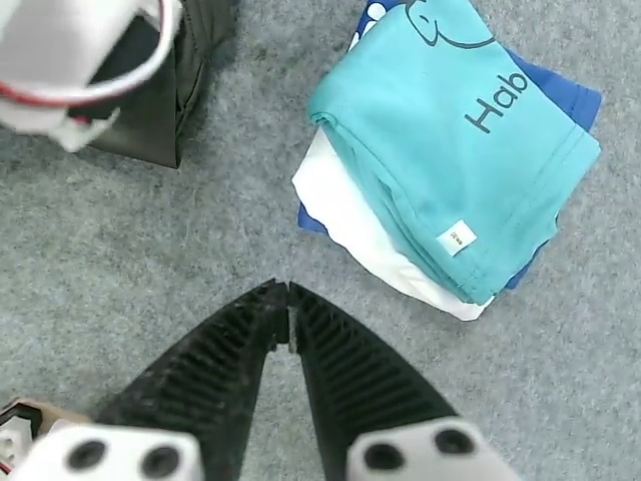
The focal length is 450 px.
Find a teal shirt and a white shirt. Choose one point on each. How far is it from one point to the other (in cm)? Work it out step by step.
Teal shirt: at (450, 140), depth ~ 25.3 cm
White shirt: at (351, 225), depth ~ 25.3 cm
Difference across the image ~ 7.2 cm
Depth difference = 25.3 - 25.3 = 0.0 cm
Distance = sqrt(difference across the image**2 + depth difference**2) = sqrt(7.2**2 + 0.0**2) = 7.2 cm
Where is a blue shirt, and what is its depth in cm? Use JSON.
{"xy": [575, 100], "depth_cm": 30.3}
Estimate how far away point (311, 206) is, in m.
0.248
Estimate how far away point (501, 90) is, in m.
0.270
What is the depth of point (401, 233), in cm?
25.4
